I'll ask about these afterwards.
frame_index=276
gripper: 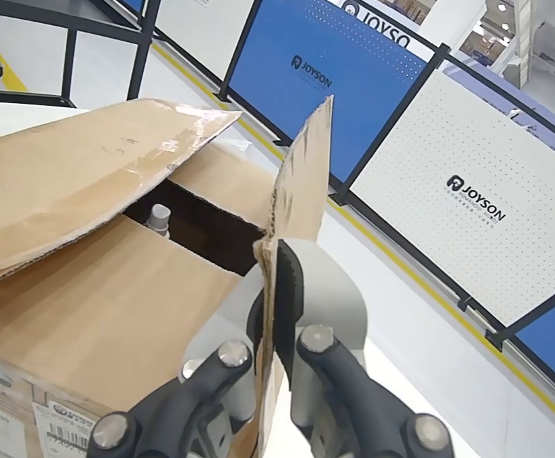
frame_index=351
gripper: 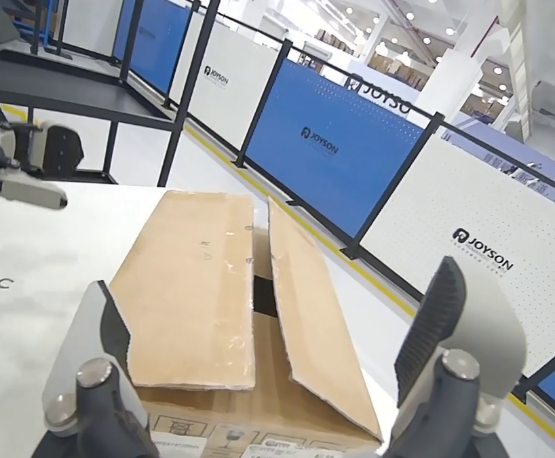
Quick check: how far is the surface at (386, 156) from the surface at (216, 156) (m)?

Best guess: 1.59m.

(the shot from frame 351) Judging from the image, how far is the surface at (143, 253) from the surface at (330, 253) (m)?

Around 2.20m, point to point.

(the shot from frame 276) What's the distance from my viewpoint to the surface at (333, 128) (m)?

It's about 2.54m away.

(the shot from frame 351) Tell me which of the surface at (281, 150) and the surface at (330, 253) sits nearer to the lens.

That's the surface at (330, 253).

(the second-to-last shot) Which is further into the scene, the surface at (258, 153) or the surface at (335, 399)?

the surface at (258, 153)

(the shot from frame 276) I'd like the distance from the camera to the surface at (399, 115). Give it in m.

Depth: 2.23m.

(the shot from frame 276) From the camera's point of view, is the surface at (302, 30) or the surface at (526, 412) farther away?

The surface at (302, 30) is farther.

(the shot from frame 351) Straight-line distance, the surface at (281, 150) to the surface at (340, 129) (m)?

Estimated: 0.63m.

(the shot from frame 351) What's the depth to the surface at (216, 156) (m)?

Looks like 3.20m.

